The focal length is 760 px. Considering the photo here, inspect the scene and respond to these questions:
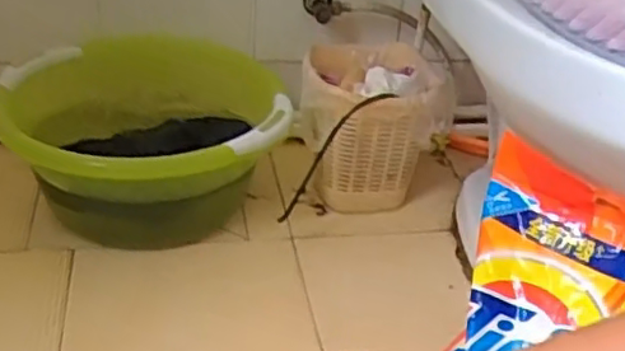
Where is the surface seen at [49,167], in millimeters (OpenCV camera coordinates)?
(-323, -10, 921)

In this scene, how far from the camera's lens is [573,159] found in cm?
72.7

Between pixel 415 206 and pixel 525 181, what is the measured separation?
0.404 m

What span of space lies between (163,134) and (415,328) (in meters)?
0.473

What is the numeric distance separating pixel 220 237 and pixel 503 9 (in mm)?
532

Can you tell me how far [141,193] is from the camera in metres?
0.987

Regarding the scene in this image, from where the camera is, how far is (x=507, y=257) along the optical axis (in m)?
0.773

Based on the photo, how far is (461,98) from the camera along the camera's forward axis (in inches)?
57.42

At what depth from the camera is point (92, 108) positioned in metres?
1.202

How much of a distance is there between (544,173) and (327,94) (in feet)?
1.180

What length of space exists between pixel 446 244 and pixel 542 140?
40.3 cm

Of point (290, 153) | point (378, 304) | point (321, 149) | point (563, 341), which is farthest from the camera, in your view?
point (290, 153)

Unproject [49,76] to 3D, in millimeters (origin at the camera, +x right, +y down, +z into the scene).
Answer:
(-408, -153, 1164)

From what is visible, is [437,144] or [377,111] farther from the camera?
[437,144]

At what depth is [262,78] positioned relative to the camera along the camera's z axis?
122.9cm

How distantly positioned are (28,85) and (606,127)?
86.1cm

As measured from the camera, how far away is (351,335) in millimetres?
962

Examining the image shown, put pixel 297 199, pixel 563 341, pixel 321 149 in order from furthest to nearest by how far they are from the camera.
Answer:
pixel 297 199 > pixel 321 149 > pixel 563 341

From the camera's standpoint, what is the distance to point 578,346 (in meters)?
0.315

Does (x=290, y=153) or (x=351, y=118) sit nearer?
(x=351, y=118)

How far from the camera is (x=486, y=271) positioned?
77.7 centimetres

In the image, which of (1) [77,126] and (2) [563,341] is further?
(1) [77,126]

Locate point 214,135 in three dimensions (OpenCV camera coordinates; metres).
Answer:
(-0.151, -0.062, 1.166)
